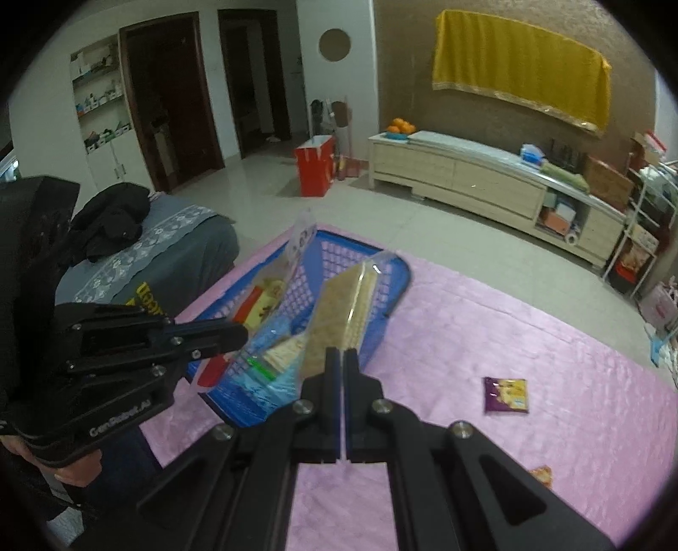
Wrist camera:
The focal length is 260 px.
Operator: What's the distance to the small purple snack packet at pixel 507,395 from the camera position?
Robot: I'd estimate 28.2 centimeters.
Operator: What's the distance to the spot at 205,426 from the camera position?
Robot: I'd estimate 28.6 centimeters.
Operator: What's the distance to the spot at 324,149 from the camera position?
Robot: I'd estimate 149.1 centimeters.
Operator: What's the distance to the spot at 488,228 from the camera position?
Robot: I'd estimate 130.8 centimeters.
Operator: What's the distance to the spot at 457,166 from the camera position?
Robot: I'd estimate 124.9 centimeters.
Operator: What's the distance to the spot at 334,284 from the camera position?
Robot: I'd estimate 16.8 centimeters.
